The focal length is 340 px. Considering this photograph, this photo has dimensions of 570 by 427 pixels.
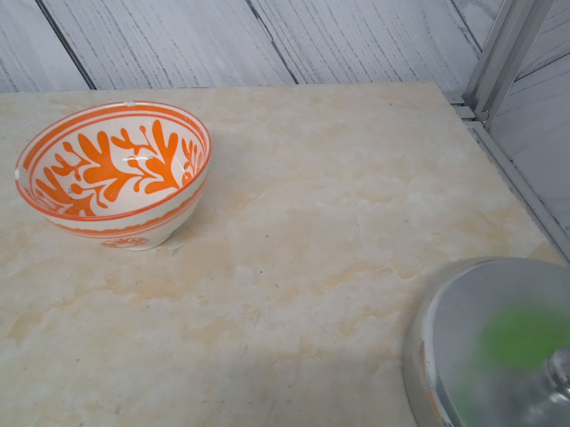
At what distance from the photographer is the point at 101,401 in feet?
0.534

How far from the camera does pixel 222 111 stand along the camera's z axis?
356mm

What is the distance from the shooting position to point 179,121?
9.55 inches

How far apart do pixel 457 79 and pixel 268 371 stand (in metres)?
0.400

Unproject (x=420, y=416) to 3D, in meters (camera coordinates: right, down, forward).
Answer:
(0.067, 0.095, 0.164)

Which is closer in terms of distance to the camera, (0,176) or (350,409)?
(350,409)

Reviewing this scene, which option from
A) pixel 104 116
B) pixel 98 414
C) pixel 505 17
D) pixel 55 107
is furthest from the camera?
pixel 505 17

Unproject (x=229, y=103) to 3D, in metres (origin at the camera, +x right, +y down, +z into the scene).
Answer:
(-0.058, -0.103, 0.367)

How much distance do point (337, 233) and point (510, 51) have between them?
29.7 cm

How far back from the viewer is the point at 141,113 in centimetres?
25.1

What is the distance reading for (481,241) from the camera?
256 millimetres

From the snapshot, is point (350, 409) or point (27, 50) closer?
point (350, 409)

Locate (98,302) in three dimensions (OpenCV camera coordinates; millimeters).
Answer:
(-116, 52, 201)

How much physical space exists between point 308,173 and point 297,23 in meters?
0.175

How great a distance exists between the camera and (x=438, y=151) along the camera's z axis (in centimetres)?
33.0

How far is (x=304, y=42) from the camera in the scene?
39.2cm

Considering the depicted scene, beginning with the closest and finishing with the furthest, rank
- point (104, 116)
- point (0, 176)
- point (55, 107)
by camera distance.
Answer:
1. point (104, 116)
2. point (0, 176)
3. point (55, 107)

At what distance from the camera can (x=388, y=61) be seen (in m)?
0.411

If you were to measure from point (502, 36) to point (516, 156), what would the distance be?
121 mm

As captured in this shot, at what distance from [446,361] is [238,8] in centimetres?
35.4

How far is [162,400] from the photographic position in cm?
16.5

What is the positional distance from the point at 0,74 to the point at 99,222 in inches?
12.84
